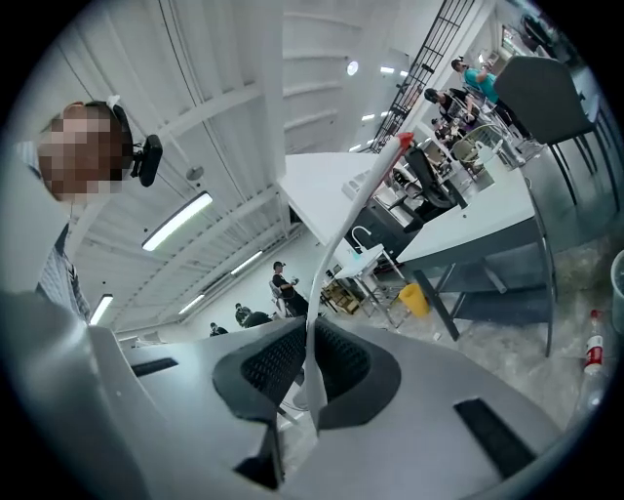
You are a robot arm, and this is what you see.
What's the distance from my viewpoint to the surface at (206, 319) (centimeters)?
398.7 cm.
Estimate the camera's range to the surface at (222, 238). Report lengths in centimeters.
313.3 cm.
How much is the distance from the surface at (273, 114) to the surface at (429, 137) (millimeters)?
6000 mm.
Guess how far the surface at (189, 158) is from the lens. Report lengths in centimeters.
128.4 cm.
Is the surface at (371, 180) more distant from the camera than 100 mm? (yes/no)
No.
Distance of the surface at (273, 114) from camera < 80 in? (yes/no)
Yes.
